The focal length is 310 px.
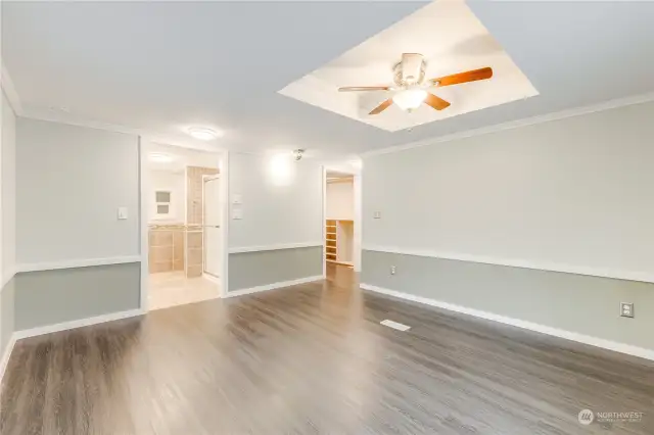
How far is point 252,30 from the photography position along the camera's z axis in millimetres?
1696

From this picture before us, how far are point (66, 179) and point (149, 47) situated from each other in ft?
7.38

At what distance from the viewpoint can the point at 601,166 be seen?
2852 millimetres

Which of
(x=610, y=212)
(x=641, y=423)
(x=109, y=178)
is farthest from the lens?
(x=109, y=178)

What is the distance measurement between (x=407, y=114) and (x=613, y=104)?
1865mm

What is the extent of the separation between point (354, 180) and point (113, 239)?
4579 mm

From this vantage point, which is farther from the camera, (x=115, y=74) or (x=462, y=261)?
(x=462, y=261)

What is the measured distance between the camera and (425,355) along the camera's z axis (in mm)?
2678

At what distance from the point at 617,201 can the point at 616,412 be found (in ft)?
5.89

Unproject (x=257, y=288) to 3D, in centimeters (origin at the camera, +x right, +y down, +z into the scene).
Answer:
(-111, 113, 487)

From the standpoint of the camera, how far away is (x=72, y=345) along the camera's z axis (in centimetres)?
285

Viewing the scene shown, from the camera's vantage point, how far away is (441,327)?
337 cm

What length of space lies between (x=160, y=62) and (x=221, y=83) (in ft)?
1.42

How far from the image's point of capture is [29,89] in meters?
2.48

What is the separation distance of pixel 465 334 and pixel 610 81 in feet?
8.24

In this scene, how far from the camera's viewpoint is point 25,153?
301 cm

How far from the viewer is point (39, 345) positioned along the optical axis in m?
2.84

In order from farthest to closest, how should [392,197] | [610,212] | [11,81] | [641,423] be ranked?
[392,197] → [610,212] → [11,81] → [641,423]

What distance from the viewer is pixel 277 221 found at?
5152 mm

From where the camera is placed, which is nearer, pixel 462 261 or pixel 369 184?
pixel 462 261

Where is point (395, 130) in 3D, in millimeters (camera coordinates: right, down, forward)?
(845, -1070, 3764)

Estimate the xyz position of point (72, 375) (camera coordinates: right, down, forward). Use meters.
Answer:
(-1.92, 1.19, 2.31)
